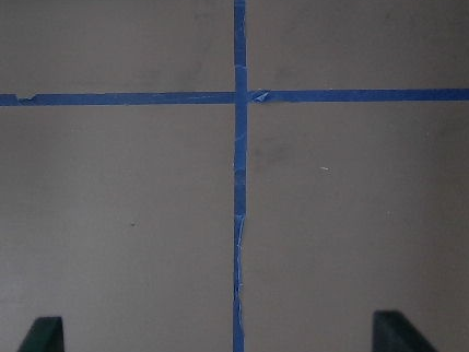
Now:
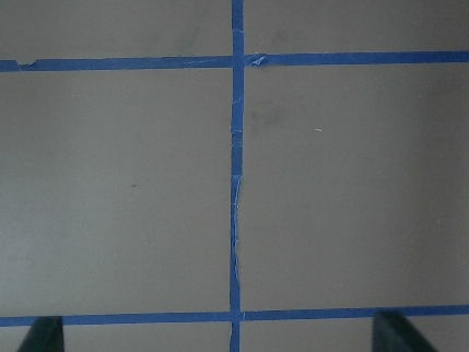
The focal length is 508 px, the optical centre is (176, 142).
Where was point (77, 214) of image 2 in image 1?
[73, 255]
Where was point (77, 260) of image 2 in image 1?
[71, 304]
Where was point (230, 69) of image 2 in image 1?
[232, 105]
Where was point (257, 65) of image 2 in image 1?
[260, 101]
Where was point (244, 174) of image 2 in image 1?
[247, 214]
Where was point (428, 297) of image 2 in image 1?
[444, 349]
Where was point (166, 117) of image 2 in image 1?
[167, 154]
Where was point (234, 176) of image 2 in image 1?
[237, 216]
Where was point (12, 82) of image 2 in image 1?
[11, 116]
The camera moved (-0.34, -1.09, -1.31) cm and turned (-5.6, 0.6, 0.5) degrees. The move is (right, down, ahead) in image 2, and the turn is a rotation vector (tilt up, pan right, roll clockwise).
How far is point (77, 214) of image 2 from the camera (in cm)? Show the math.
In image 1: (73, 255)
Lens distortion: small
With the camera's turn undone = (73, 255) rotated by (5.6, -0.6, -0.5) degrees = (70, 205)
Shift in y = 205 - 214 = -9 px, too small to triangulate
Depth: about 46.3 cm
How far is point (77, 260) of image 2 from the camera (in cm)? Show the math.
In image 1: (71, 304)
Lens distortion: small
With the camera's turn undone = (71, 304) rotated by (5.6, -0.6, -0.5) degrees = (69, 252)
Shift in x = 69 - 77 = -8 px, too small to triangulate
Depth: about 47.1 cm
